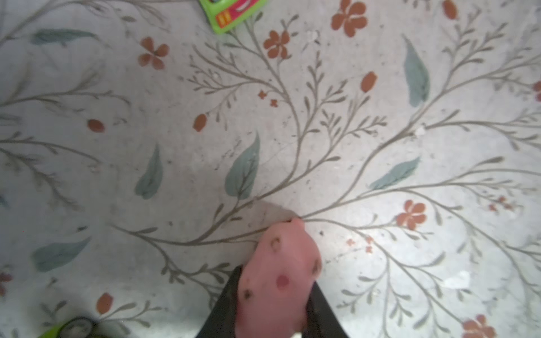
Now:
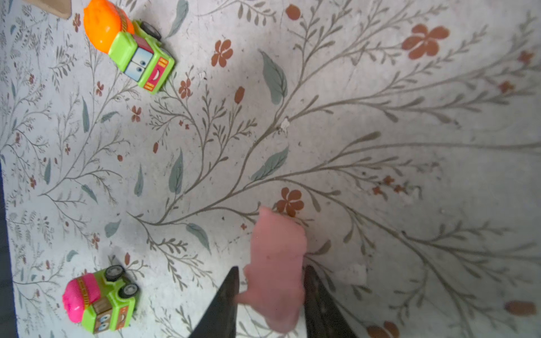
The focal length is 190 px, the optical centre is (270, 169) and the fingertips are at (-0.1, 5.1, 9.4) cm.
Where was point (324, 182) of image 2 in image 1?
[449, 196]
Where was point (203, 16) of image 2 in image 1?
out of view
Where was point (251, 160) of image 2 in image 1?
[372, 165]
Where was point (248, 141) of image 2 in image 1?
[372, 142]
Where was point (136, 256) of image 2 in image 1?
[131, 296]
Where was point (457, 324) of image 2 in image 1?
[524, 305]
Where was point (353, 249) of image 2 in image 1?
[463, 259]
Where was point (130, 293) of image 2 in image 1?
out of view
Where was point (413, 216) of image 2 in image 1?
[513, 229]
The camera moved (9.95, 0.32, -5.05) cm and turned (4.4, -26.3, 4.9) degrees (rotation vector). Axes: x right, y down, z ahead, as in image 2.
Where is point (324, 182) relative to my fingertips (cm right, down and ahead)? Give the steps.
Match in image 1: (449, 196)
Lens distortion: small
Corrected for the turn = (449, 196) rotated by (-4.4, 26.3, -4.9) degrees = (797, 210)
Disparity in x = 797 - 324 = 473 px
Pixels from centre = 797 - 270 = 527 px
Depth = (focal length * move right - pixels from centre * move ahead) / disparity = (190 * 9.95 - 527 * (-5.05)) / 473 = (1890.5 - (-2661.35)) / 473 = 4551.85 / 473 = 9.6 cm
Right of the camera = (x - centre x) * depth / focal length = (324 - 270) * 9.6 / 190 = 2.7 cm
Down from the camera = (y - centre y) * depth / focal length = (182 - 169) * 9.6 / 190 = 0.7 cm
Offset = (right, down, depth) - fingertips = (2.7, 0.7, 9.6) - (-0.1, 5.1, 9.4) = (2.8, -4.4, 0.2) cm
Between the fingers? no
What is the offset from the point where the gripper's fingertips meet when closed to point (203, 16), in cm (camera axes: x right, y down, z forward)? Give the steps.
Match in image 1: out of view, so can't triangulate
Depth by eye ~ 12.5 cm
Right of the camera ~ -4.4 cm
Down from the camera ~ -9.4 cm
Offset = (right, down, depth) - fingertips = (-4.4, -9.4, 12.5) - (-0.1, 5.1, 9.4) = (-4.3, -14.5, 3.1) cm
Between the fingers? no
